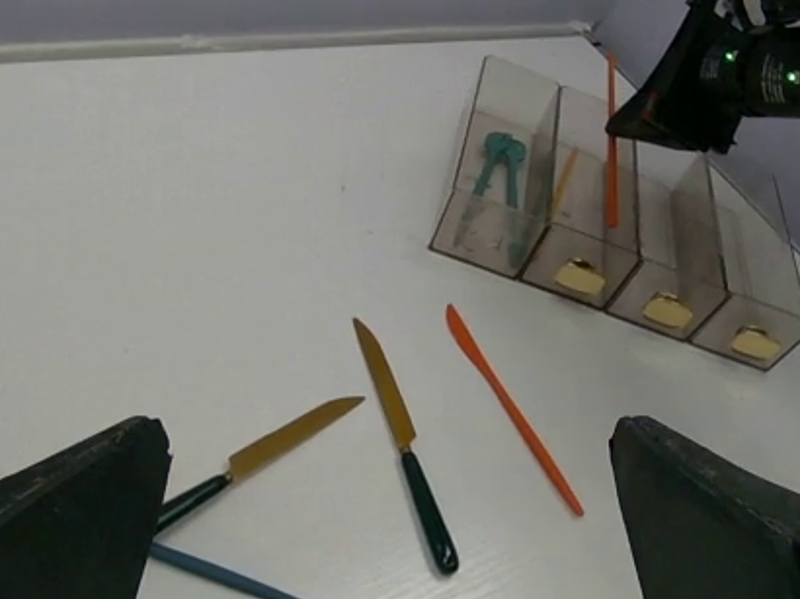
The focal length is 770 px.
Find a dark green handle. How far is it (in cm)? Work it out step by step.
Pixel: (443, 553)
Endpoints: (405, 451), (450, 571)
Size in pixels = sqrt((450 - 405)^2 + (571 - 451)^2) = 128 px
Physical size: about 8.1 cm
Distance from the camera = focal length * physical size / size in pixels = 770 * 8.1 / 128 = 48.7 cm
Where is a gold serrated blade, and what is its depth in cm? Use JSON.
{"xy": [379, 367], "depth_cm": 53.0}
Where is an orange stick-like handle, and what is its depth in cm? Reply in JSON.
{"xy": [457, 326], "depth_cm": 57.7}
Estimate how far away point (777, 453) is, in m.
0.603
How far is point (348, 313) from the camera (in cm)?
55.2
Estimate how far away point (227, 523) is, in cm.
42.9
